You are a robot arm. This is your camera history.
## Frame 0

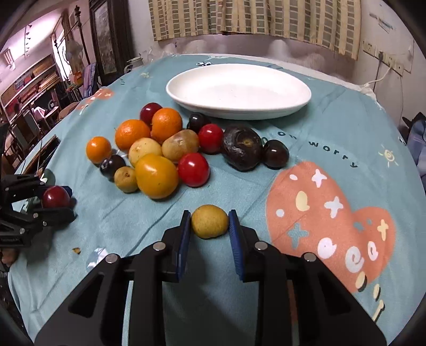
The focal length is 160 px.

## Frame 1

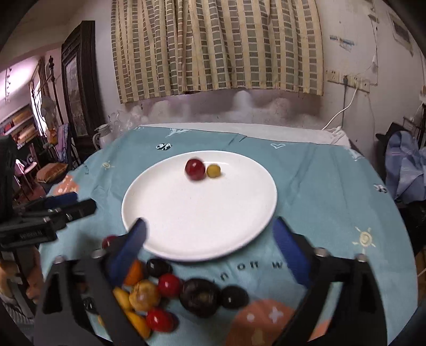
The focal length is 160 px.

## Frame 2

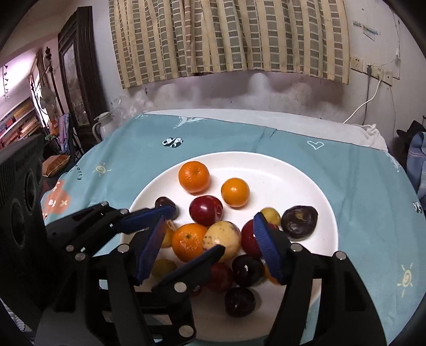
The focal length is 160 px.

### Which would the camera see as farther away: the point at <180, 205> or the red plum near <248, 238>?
point at <180, 205>

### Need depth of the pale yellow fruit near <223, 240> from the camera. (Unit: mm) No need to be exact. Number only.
136

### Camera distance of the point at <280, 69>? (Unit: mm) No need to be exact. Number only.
627

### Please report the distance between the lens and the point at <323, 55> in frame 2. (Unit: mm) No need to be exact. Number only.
466

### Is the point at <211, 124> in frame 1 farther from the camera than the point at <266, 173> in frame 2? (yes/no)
Yes.

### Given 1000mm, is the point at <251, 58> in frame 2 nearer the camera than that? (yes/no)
Yes.

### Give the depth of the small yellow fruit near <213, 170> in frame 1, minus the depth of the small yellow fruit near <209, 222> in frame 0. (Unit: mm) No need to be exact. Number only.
211

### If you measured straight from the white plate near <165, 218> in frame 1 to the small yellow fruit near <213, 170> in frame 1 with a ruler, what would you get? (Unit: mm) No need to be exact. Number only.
131

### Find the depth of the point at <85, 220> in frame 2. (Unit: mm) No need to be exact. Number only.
105

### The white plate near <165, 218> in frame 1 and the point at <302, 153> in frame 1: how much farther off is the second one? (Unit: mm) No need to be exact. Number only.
110

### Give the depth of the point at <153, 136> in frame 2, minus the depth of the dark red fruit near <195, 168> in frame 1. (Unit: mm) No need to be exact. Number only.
112

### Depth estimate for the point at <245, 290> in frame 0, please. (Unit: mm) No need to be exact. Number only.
88

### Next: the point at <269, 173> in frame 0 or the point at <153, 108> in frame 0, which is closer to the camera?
point at <269, 173> in frame 0

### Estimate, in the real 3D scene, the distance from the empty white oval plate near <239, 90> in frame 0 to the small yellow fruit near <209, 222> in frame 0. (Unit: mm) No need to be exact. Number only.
257

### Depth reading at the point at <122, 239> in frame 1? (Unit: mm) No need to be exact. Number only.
77

